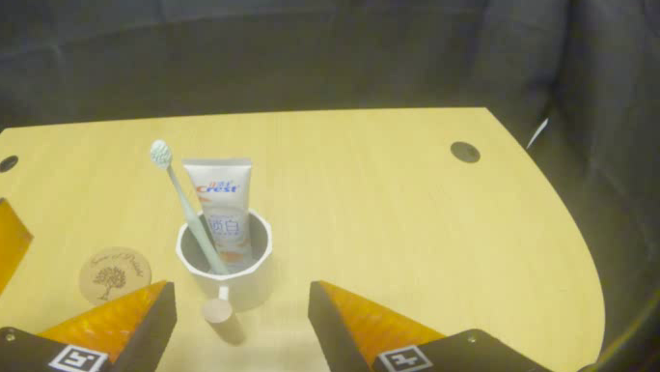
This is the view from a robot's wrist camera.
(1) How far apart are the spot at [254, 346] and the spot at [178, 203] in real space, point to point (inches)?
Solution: ~8.9 inches
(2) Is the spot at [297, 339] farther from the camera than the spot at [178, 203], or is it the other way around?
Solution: the spot at [178, 203]
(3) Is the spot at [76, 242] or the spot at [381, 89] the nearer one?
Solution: the spot at [76, 242]
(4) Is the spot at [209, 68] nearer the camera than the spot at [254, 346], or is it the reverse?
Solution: the spot at [254, 346]
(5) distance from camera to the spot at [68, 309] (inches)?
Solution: ~8.7 inches
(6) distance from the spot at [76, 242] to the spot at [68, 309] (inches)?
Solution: ~4.3 inches
